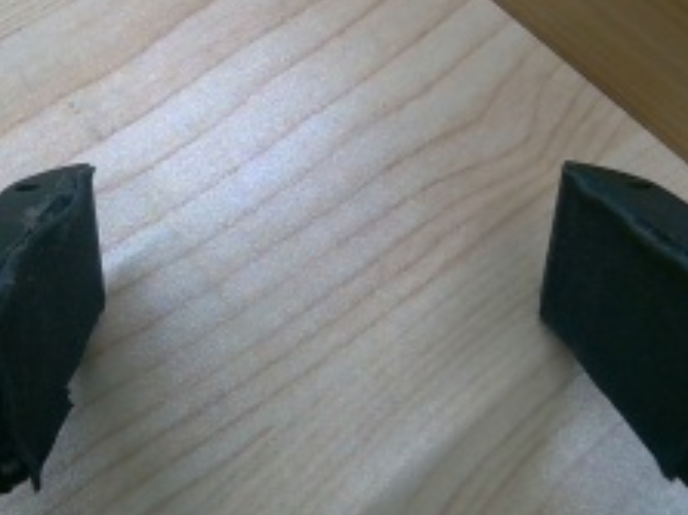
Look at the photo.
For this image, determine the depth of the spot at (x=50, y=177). It's roughly 87 millimeters from the lens.
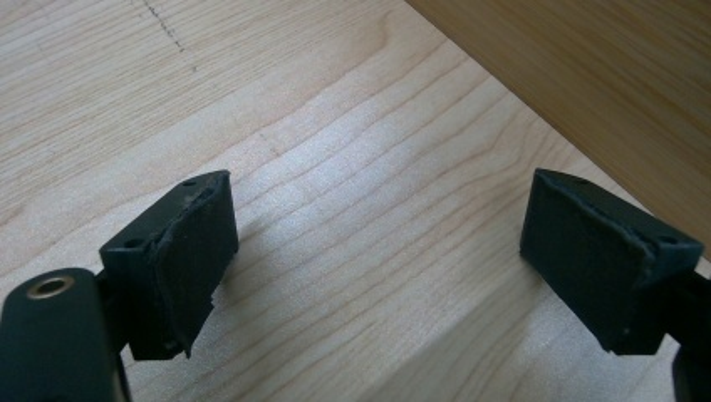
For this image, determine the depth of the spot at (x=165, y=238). It's roughly 62 millimeters from the lens.
